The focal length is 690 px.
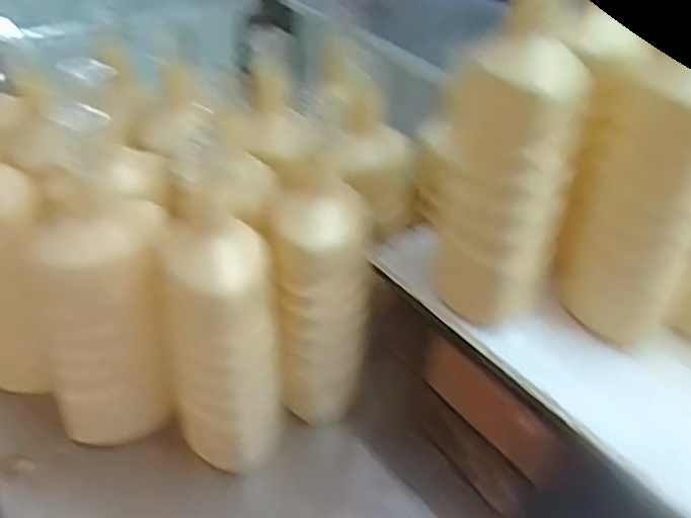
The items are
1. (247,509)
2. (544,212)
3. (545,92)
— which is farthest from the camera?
(247,509)

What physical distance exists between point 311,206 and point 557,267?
0.179 m

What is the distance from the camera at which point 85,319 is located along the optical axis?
478 millimetres

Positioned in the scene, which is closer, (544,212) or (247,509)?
(544,212)

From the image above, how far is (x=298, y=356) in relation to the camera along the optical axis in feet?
1.662

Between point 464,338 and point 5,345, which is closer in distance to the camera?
point 464,338

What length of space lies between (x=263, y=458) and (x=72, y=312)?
17.9 centimetres

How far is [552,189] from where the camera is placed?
1.388ft

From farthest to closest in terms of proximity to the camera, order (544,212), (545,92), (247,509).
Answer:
1. (247,509)
2. (544,212)
3. (545,92)

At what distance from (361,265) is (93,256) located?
0.188 meters

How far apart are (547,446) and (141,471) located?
0.299 meters

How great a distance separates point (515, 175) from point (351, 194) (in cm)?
12.7

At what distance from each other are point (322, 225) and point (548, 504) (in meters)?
0.252

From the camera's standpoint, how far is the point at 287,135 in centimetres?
60.9

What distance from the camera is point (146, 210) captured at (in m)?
0.486

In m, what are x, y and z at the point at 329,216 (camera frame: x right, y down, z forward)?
(-0.011, -0.030, 0.485)

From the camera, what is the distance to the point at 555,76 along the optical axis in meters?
0.395

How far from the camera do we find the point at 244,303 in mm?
446

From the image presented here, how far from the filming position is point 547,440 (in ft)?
1.411

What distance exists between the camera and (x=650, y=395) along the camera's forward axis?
44.3 centimetres

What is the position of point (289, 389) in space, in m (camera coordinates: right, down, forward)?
(-0.042, 0.097, 0.516)

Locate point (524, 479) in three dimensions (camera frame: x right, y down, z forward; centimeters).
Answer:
(11.9, 14.6, 45.8)

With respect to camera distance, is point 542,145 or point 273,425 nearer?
point 542,145
